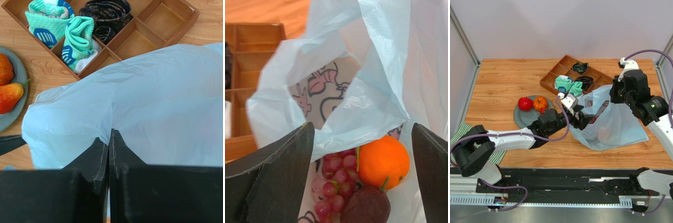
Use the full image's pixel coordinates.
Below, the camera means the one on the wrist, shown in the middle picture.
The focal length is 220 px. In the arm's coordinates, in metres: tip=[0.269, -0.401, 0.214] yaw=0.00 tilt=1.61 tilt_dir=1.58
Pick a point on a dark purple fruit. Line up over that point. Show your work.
Dark purple fruit: at (366, 206)
Spot straight below the gripper: (336, 207)
Offset right in the image ≈ 0.034 m
Offset up in the image ≈ -0.002 m
Image right, in the arm's axes = (cos(yaw), sin(yaw)) = (cos(0.00), sin(0.00)) = (1.000, 0.000)
Image up, in the arm's axes = (-sin(yaw), cos(yaw)) = (0.000, 1.000)
Move = offset right × image right + offset up × image up = 0.034 × (1.000, 0.000) + (-0.002) × (0.000, 1.000) = (0.034, -0.002) m
Target = tip + move = (0.269, -0.401) + (0.034, -0.002) = (0.303, -0.403) m
Distance to move = √(0.034² + (-0.002)²) = 0.034 m
Lined up before moving (within 0.02 m)? 0.034 ≥ 0.02, so no
